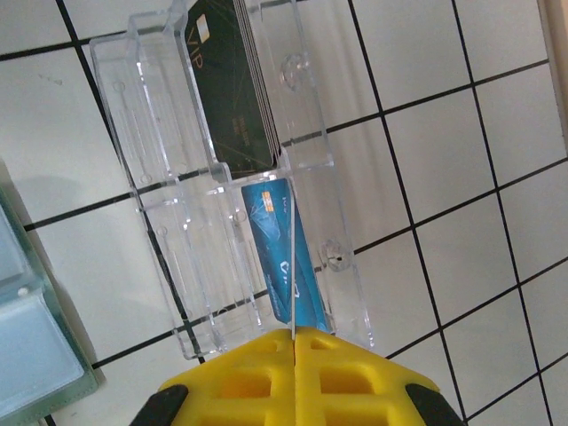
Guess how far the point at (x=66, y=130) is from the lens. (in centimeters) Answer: Estimated at 21.9 cm.
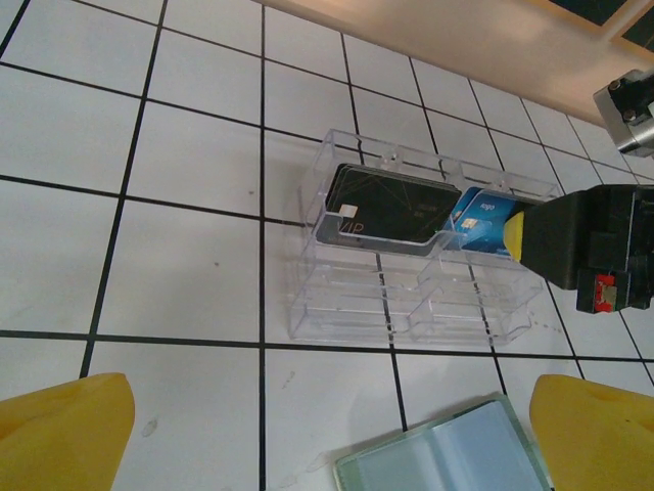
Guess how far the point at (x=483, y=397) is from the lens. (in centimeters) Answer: Estimated at 31.2 cm.
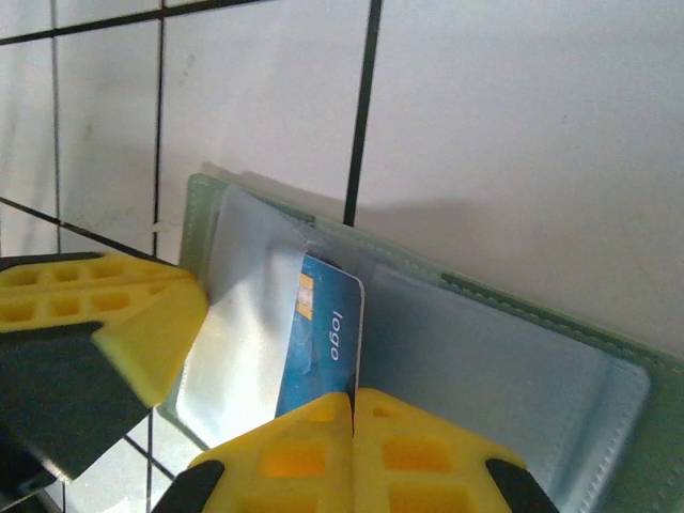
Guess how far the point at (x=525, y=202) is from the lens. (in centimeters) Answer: Estimated at 9.3 cm.
